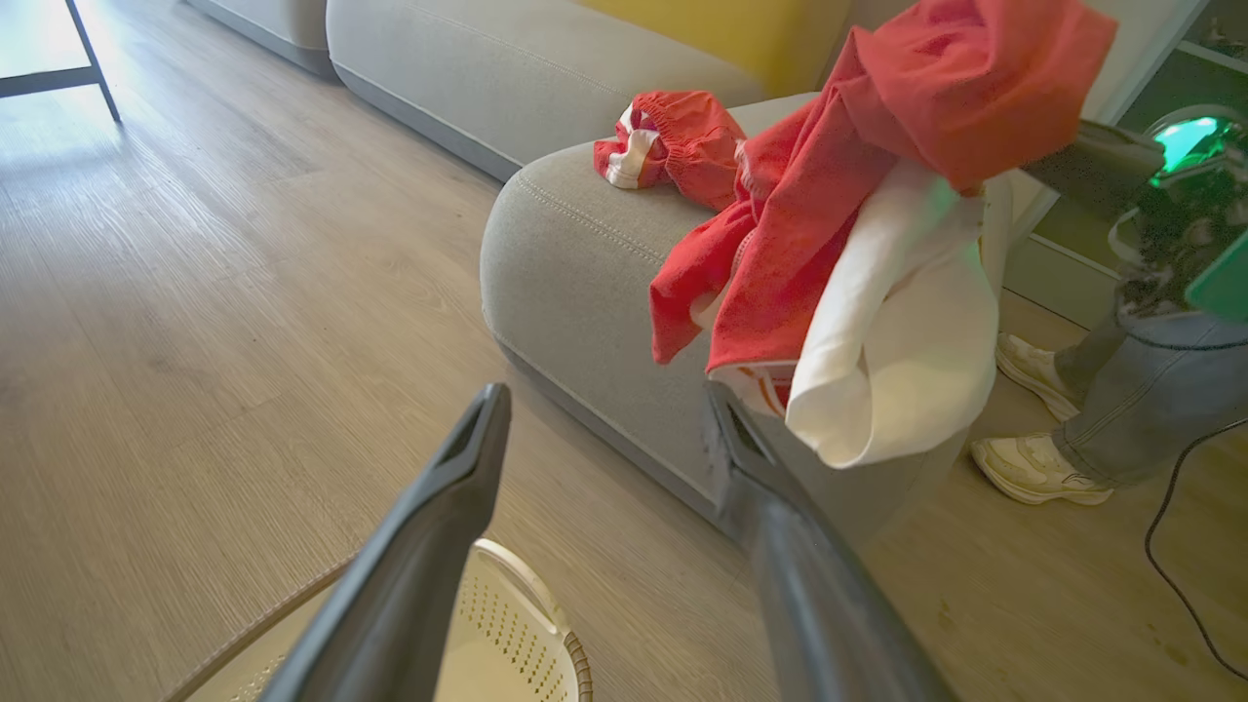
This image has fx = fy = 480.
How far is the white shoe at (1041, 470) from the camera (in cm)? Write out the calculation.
Actual size ≈ 11.4 cm
Edge pixels: (1041, 503), (1042, 434)
Size in the image = √((1042 − 1041)² + (503 − 434)²) = 69 px
Distance from the camera = focal length × actual size ÷ size in the image = 480 × 11.4 ÷ 69 = 79.3 cm
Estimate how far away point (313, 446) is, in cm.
61.8
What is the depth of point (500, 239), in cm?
58.1
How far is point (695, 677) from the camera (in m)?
0.506
